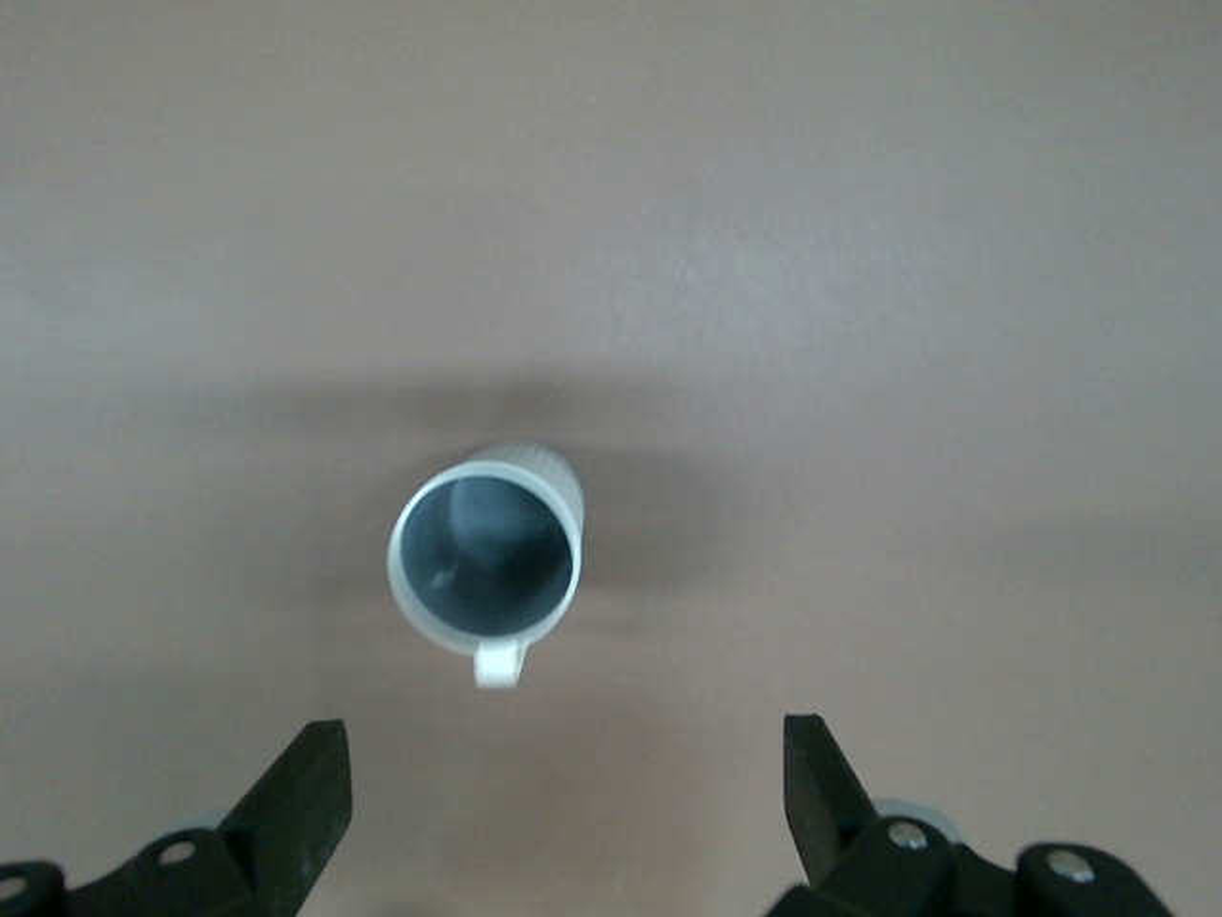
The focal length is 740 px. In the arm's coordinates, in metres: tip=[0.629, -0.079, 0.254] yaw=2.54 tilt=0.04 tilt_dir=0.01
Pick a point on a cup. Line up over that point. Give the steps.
Cup: pixel (487, 551)
Spot straight below the gripper: (606, 507)
Offset right in the picture ≈ -0.064 m
Offset up in the picture ≈ -0.021 m
Picture right, in the arm's axes = (cos(yaw), sin(yaw)) = (cos(2.54), sin(2.54)) = (-0.824, 0.566)
Picture up, in the arm's axes = (-sin(yaw), cos(yaw)) = (-0.566, -0.824)
Move = offset right * picture right + offset up * picture up = -0.064 * (-0.824, 0.566) + (-0.021) * (-0.566, -0.824) = (0.065, -0.019) m
Target = tip + move = (0.629, -0.079) + (0.065, -0.019) = (0.694, -0.098) m
Length of the move = sqrt(0.065^2 + (-0.019)^2) = 0.068 m
Lined up to begin with (within 0.02 m)? 0.068 >= 0.02, so no
